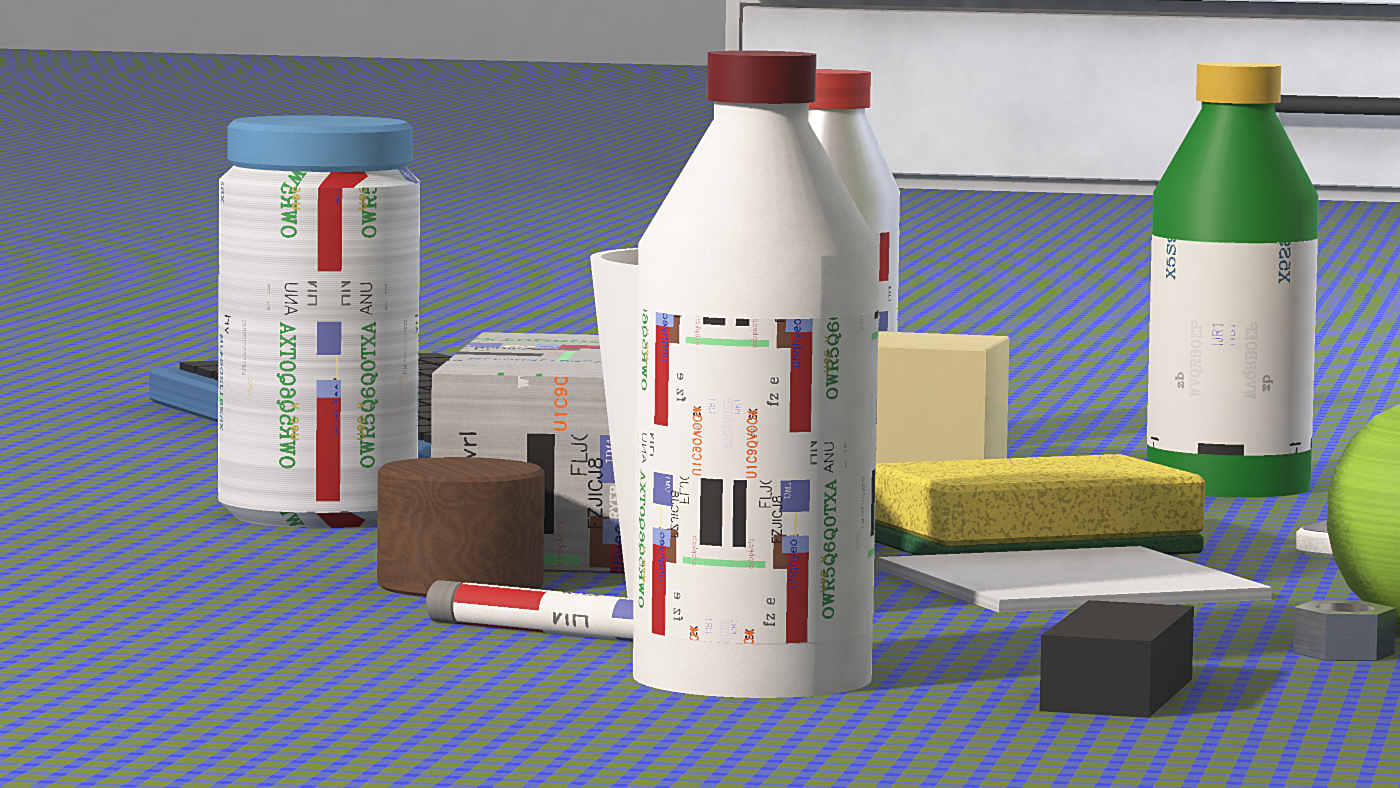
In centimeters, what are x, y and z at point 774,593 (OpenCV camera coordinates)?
(2.0, 5.4, 144.6)

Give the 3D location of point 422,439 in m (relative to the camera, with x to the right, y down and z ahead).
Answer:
(-0.099, 0.016, 1.894)

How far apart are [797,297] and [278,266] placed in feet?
1.17

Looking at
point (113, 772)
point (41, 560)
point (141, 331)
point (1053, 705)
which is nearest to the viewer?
point (113, 772)

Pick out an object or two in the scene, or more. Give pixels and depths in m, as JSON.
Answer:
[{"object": "nut", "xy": [1344, 630], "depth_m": 1.524}, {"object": "marker", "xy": [531, 610], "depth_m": 1.550}]

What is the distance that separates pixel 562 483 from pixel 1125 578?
0.588 ft

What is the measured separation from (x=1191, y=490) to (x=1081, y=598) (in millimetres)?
129

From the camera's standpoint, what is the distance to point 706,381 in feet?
4.73

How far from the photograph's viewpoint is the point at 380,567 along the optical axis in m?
1.63

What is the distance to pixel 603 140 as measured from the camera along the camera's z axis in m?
3.73

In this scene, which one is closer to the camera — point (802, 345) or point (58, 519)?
point (802, 345)

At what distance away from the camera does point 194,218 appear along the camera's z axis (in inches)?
118.69

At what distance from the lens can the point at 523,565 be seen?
1.62 meters

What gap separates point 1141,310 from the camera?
2.56 meters

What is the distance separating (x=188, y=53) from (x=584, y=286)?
89.15 inches

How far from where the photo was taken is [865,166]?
1946 millimetres

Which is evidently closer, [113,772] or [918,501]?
[113,772]

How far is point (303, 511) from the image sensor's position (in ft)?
5.77
